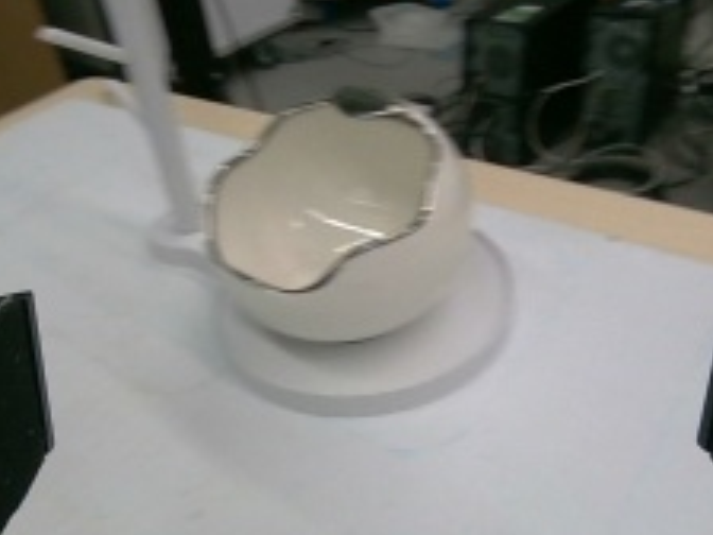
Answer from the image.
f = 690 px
Operator: The white bowl at <338, 205> — how wide is it in reality? Reply in plain English.
Robot: Roughly 131 mm.
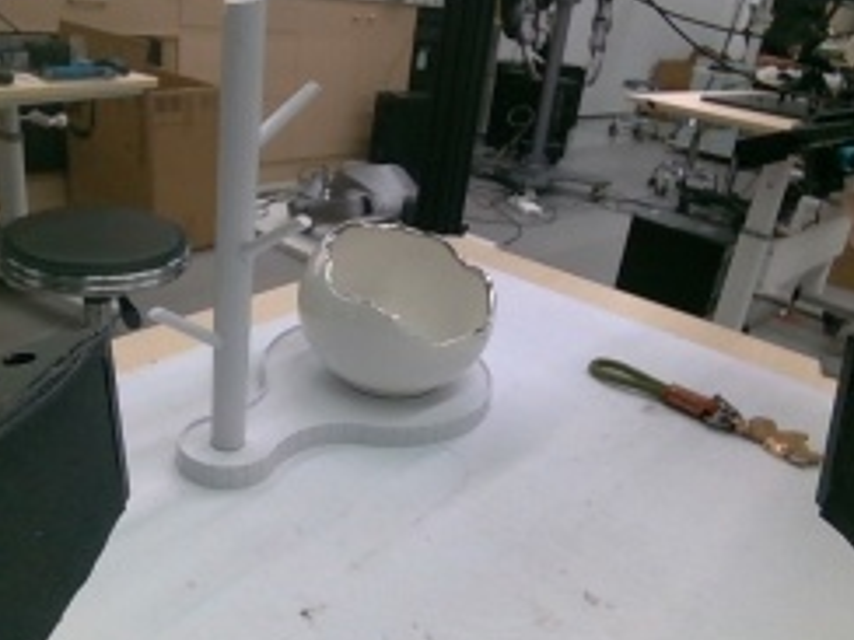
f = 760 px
Operator: The bowl at <355, 309> — how wide is it in reality? Reply in plain English.
Robot: Roughly 134 mm.
